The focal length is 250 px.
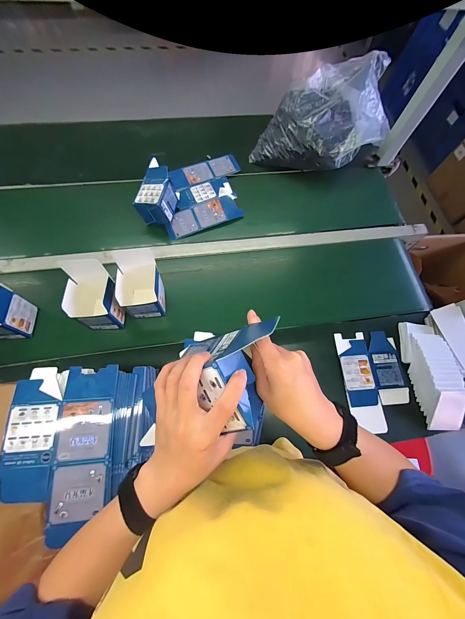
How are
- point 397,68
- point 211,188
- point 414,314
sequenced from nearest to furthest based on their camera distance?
point 414,314
point 211,188
point 397,68

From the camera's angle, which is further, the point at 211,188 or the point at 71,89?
the point at 71,89

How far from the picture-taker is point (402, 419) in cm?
58.3

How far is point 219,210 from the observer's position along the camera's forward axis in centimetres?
73.7

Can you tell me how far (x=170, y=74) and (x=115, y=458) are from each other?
8.711ft

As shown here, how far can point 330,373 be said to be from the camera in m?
0.624

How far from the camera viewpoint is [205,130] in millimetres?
882

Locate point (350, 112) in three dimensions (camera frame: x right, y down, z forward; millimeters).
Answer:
(350, -583, 739)

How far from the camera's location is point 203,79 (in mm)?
2003

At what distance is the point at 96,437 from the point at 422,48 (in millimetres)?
2514

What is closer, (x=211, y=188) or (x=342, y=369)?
(x=342, y=369)

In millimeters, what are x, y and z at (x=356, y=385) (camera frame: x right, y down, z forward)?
(298, 183, 601)

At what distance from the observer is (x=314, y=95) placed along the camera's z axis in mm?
734

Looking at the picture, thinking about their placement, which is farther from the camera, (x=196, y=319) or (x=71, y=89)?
(x=71, y=89)

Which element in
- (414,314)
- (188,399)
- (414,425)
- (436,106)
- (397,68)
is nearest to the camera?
(188,399)

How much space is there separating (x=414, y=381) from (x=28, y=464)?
782 mm

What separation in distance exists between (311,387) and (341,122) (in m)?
0.805

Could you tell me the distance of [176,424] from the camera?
23.4cm

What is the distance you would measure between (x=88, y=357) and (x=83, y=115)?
2291 mm

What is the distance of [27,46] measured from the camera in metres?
1.752

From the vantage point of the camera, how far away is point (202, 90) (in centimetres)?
204.5

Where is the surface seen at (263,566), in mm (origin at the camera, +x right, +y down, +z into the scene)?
(22, 183, 178)

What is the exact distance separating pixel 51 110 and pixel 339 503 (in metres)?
2.691
